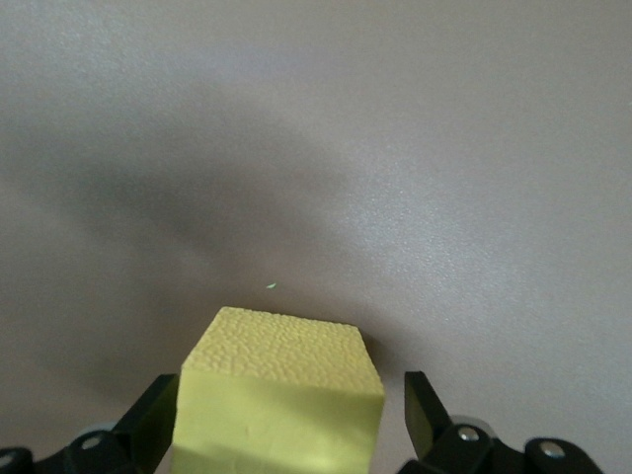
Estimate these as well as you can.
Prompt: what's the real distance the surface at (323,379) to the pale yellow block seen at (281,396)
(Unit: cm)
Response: 1.3

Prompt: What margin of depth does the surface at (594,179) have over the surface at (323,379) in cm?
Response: 4.7

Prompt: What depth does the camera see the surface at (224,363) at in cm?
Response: 11.2

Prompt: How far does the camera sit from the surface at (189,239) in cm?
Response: 15.7

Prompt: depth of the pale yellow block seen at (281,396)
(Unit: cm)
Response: 10.6

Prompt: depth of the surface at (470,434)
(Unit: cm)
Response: 10.3

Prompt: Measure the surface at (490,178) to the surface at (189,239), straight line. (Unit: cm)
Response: 12.7

